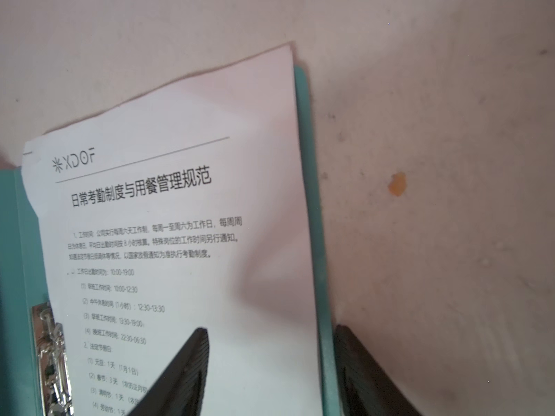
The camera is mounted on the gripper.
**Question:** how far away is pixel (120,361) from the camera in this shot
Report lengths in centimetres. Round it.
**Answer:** 15 cm

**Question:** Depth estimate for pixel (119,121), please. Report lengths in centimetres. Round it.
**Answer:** 13 cm

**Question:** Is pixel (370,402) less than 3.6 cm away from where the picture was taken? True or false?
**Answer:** False

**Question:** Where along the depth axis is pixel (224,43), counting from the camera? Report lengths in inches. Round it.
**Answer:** 4 in

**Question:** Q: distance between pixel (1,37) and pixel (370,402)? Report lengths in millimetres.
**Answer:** 336 mm

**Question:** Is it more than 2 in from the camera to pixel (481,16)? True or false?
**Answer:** True

